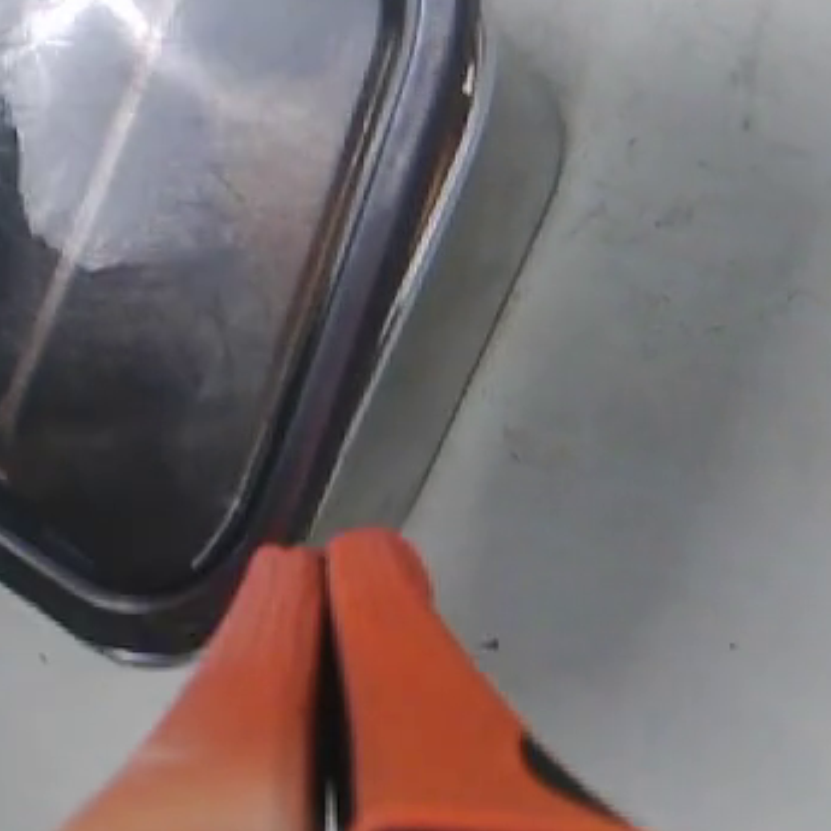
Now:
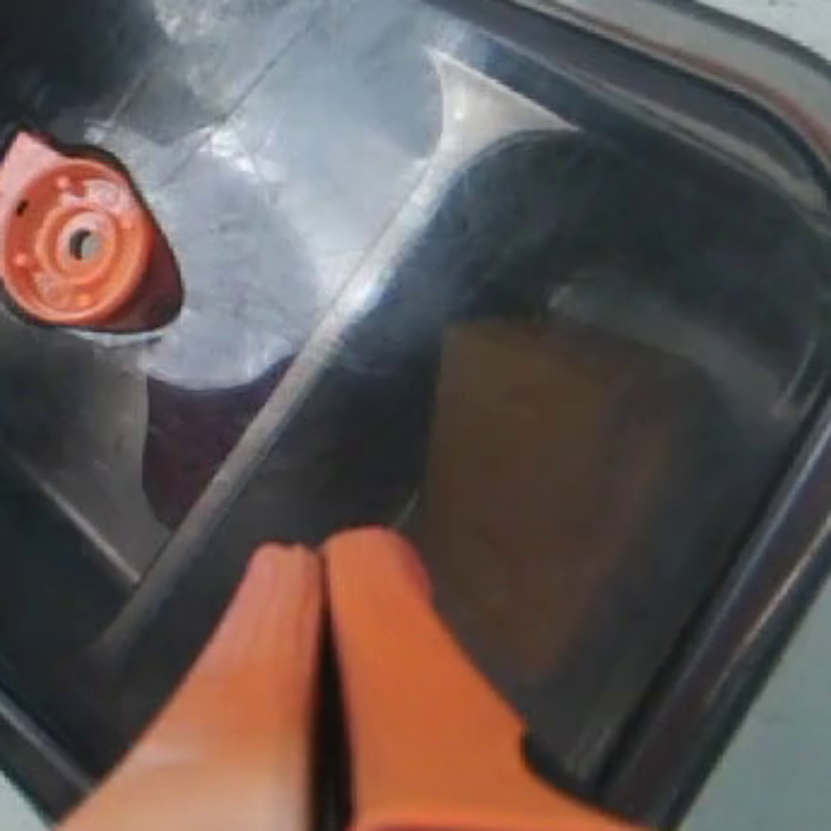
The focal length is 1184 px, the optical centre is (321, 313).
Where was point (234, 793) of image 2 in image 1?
on the gripper
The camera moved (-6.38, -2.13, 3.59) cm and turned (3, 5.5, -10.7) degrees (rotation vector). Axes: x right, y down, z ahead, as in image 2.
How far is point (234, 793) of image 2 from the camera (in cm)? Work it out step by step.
In image 1: it moves with the camera, so can't triangulate
Depth: about 7.4 cm
